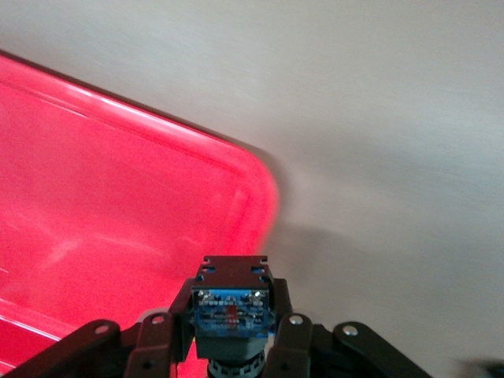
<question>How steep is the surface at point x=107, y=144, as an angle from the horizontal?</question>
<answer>around 0°</answer>
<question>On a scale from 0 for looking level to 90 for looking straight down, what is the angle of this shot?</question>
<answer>around 74°</answer>
